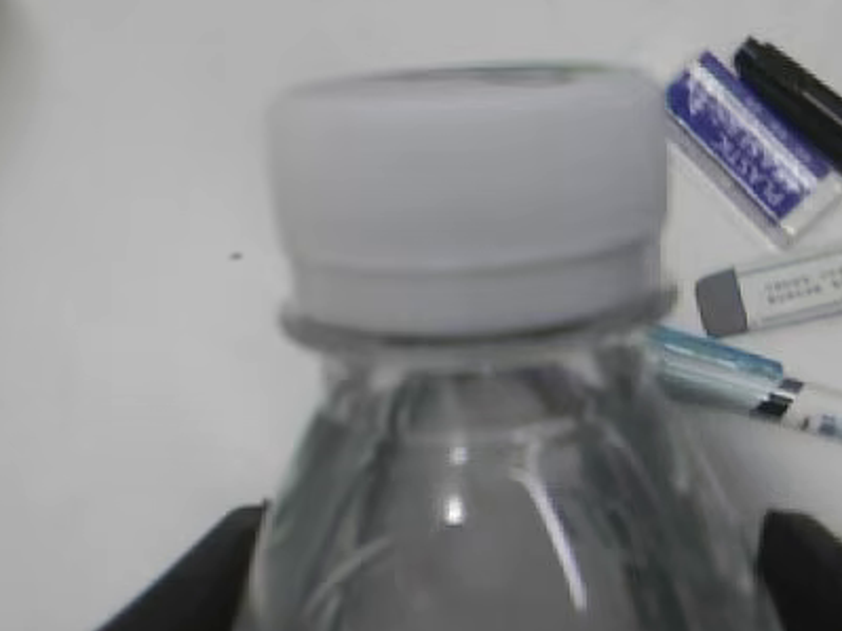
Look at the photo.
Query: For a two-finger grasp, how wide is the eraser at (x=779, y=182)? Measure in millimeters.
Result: About 21mm, judging by the image.
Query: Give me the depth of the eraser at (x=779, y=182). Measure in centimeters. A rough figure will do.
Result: 25cm from the camera.
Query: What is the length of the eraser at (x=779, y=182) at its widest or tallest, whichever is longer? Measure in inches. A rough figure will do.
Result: Roughly 2in at its longest.
